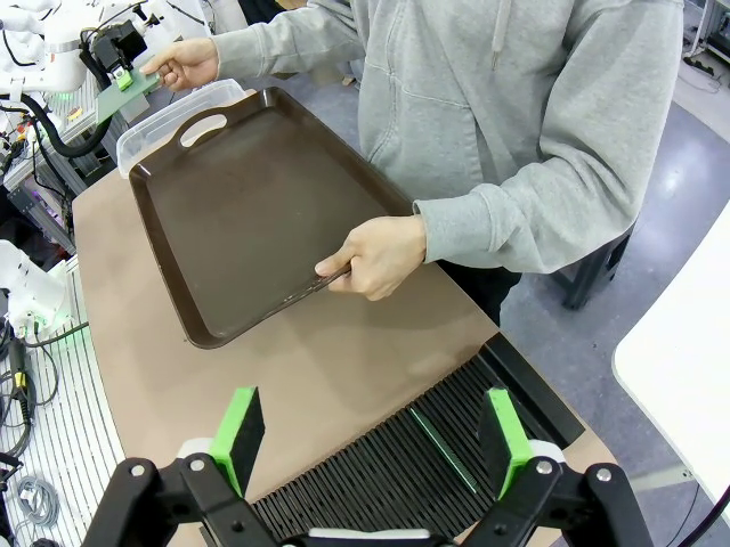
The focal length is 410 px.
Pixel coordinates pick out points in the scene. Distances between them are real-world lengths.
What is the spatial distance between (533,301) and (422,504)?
1.22 meters

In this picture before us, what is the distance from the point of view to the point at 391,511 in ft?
1.48

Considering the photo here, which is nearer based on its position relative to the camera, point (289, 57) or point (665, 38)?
point (665, 38)

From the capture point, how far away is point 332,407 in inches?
21.68

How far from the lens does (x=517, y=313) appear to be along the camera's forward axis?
4.890ft

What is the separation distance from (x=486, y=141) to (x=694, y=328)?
1.525 feet

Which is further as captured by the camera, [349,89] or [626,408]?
[349,89]

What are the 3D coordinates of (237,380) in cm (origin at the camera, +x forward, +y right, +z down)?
(58.8, -19.3, 14.2)

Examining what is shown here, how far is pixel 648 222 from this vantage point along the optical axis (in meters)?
1.61

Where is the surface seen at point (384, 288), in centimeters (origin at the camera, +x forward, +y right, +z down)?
(43.5, 2.1, 0.3)

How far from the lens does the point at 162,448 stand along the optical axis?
0.54 metres

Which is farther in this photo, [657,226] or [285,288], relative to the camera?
[657,226]

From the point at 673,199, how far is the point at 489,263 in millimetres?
1925

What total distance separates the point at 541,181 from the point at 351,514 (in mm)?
452

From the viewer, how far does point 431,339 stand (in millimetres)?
584

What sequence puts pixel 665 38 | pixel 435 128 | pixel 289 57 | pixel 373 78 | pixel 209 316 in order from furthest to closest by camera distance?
pixel 289 57 → pixel 373 78 → pixel 435 128 → pixel 209 316 → pixel 665 38

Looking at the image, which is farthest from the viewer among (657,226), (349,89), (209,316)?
(349,89)

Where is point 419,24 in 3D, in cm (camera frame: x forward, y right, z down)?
(42.1, 6.5, -31.7)

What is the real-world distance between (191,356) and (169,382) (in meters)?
0.06

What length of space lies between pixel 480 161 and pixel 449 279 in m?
0.20

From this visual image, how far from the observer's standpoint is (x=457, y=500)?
1.466ft

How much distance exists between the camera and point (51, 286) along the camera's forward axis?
2.795 ft

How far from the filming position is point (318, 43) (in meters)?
0.59
